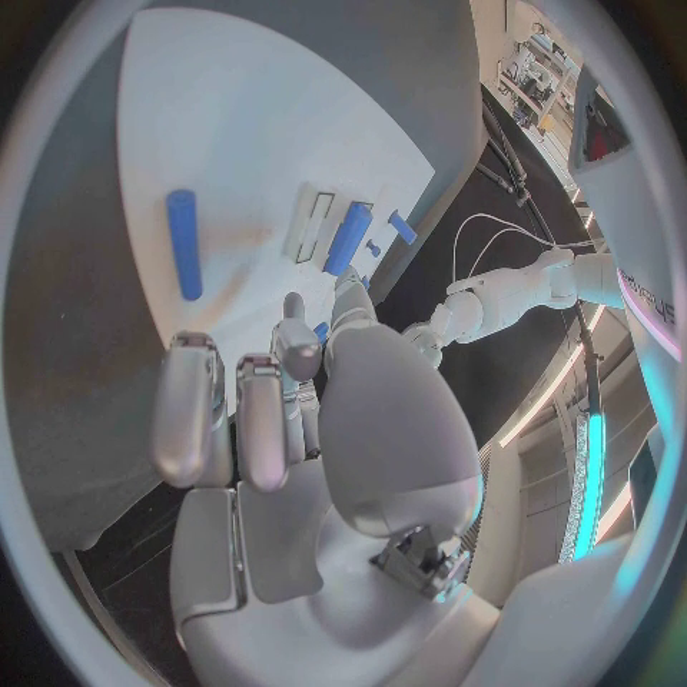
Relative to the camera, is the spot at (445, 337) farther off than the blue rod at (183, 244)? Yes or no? yes
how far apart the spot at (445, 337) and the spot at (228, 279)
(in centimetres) I'd say 39.5 cm.
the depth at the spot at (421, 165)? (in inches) 8.6 in or so.
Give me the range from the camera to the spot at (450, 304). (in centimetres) Roughly 35.8 cm from the viewpoint.
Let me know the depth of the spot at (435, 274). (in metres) 0.721 m or so.
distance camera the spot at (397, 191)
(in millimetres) The camera is 221 mm from the spot at (397, 191).
